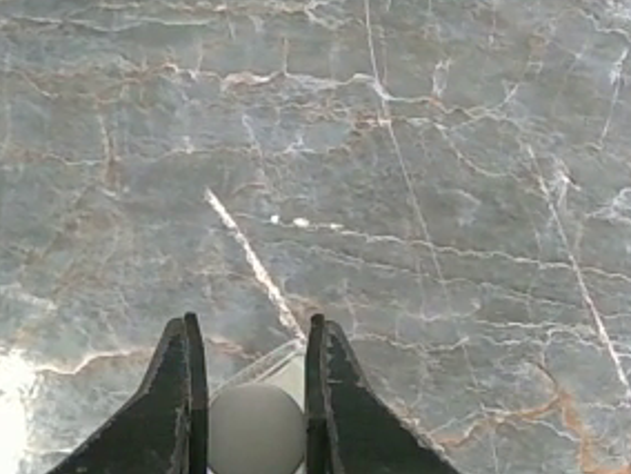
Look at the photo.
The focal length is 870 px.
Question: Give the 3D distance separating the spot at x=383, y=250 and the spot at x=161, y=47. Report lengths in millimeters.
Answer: 84 millimeters

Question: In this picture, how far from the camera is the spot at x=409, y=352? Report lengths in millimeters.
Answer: 238 millimeters

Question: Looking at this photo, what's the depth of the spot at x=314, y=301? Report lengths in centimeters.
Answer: 23.7 centimeters

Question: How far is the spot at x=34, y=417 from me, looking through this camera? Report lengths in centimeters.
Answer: 22.0 centimeters

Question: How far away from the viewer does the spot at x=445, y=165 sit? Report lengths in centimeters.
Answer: 25.0 centimeters

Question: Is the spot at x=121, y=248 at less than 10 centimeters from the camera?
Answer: No

